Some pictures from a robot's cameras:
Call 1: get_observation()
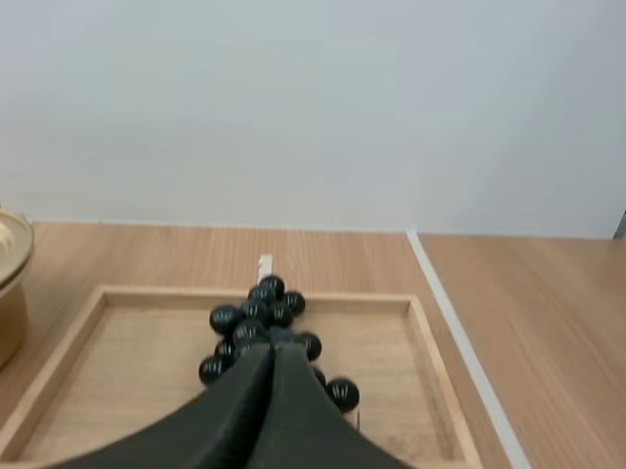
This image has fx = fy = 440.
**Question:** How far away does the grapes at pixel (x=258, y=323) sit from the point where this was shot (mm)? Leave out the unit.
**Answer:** 279

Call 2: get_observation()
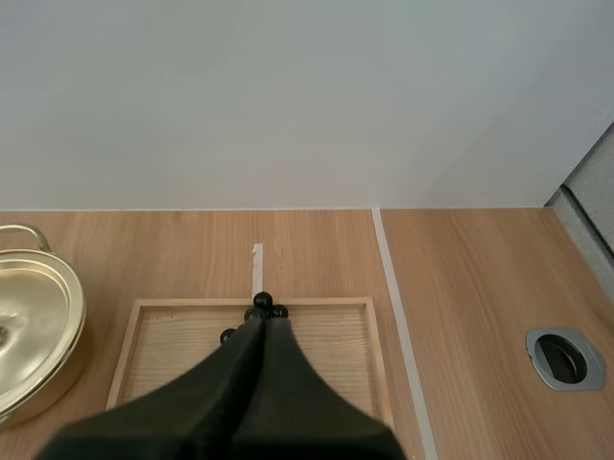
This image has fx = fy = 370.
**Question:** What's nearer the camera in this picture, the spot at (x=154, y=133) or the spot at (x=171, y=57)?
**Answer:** spot at (x=171, y=57)

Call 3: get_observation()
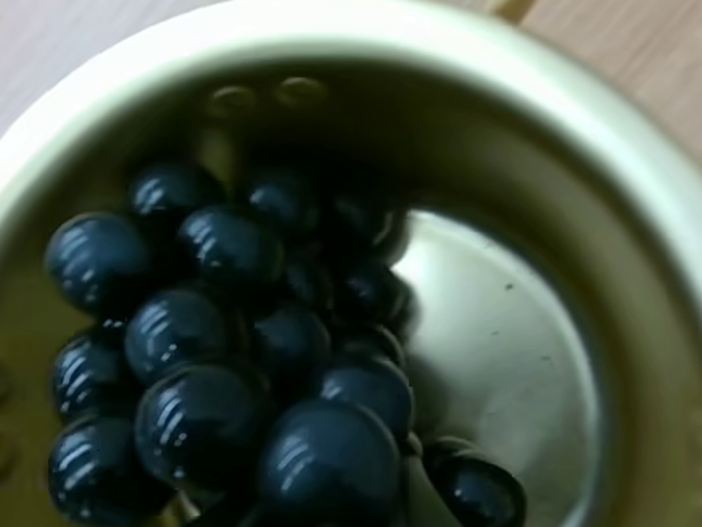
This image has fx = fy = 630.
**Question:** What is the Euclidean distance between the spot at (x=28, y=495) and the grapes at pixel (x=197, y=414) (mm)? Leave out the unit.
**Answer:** 73

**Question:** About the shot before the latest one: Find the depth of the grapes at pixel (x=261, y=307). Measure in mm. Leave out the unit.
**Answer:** 386

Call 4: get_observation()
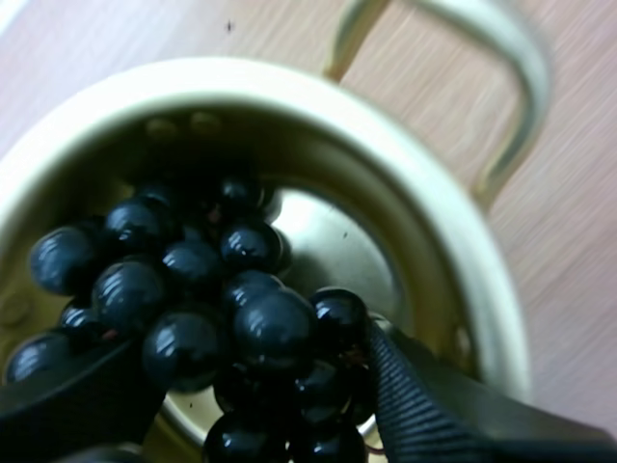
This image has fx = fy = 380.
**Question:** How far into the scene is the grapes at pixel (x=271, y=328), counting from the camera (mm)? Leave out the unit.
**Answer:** 88

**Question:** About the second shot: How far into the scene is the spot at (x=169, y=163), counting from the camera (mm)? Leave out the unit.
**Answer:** 447

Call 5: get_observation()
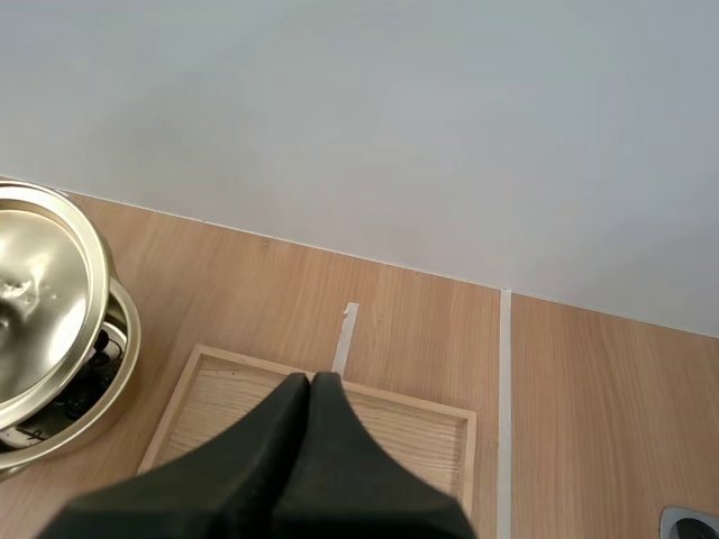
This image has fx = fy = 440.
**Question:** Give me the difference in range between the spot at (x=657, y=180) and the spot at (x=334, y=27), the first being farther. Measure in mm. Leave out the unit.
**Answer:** 51

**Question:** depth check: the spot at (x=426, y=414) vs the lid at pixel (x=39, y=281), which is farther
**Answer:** spot at (x=426, y=414)

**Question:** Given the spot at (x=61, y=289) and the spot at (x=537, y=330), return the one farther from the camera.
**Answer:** spot at (x=537, y=330)

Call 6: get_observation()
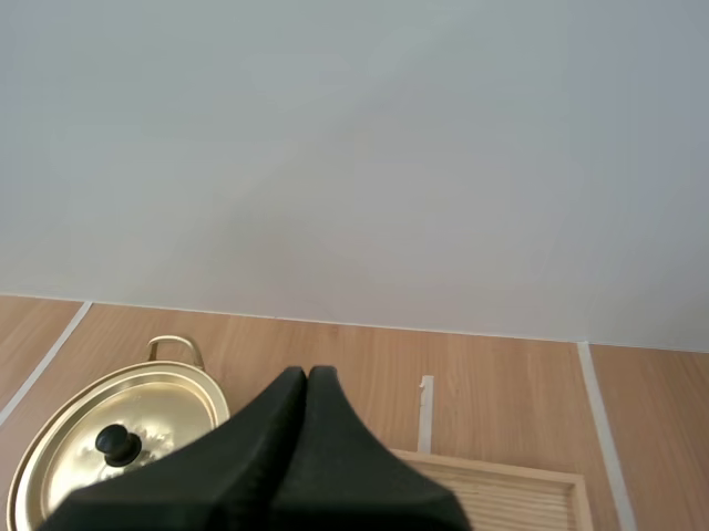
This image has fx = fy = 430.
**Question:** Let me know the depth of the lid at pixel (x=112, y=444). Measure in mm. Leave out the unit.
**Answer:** 322

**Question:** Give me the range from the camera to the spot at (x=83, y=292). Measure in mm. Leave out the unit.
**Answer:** 558

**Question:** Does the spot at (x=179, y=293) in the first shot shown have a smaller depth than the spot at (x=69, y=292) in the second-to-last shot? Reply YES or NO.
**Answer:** NO

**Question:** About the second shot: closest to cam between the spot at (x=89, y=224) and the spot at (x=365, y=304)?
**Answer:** spot at (x=365, y=304)

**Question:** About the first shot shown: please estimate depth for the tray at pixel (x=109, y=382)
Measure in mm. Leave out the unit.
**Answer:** 292

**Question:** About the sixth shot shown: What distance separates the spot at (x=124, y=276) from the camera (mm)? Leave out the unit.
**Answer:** 517

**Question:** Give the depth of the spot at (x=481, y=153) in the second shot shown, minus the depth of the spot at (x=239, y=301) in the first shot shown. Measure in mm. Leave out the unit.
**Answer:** 106

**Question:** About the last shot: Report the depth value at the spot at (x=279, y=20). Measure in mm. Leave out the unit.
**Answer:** 280

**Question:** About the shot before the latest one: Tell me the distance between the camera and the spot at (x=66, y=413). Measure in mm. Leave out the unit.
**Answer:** 311

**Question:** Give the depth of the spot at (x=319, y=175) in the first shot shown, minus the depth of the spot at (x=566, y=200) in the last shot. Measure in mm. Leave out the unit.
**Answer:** 134

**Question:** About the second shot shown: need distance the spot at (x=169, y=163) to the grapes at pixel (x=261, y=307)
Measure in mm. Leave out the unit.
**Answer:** 210

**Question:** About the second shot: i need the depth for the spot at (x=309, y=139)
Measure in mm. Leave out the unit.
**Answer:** 432

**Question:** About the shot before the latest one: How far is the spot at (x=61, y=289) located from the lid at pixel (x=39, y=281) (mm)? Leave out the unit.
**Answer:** 15

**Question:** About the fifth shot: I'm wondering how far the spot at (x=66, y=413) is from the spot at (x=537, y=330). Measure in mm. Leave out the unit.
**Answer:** 433

